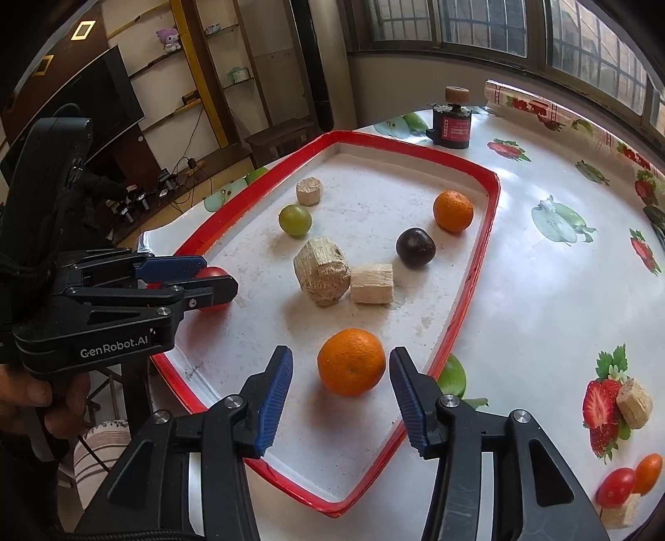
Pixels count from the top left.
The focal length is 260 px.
Q1. Quick one: the large orange located at [352, 359] narrower than 2.4 inches?
A. Yes B. No
A1. A

Q2. With the large orange located at [352, 359] as the fixed target, is the tray located at [333, 444] moved down or up in the image?
A. up B. down
A2. A

